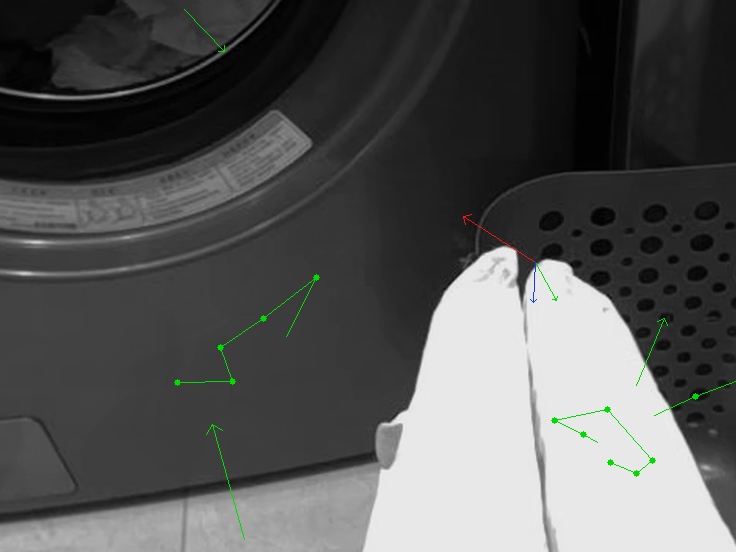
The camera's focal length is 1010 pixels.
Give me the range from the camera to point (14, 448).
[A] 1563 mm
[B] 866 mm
B
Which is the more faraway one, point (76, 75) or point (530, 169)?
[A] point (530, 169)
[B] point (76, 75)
B
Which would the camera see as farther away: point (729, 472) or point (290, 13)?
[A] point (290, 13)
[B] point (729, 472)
B
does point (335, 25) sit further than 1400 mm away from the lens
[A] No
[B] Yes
A
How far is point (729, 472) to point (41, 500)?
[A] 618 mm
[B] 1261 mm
A
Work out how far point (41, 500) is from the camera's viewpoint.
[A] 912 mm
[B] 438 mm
A
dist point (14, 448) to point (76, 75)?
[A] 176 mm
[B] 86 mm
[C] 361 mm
C
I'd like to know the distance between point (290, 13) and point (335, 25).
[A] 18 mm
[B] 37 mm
B
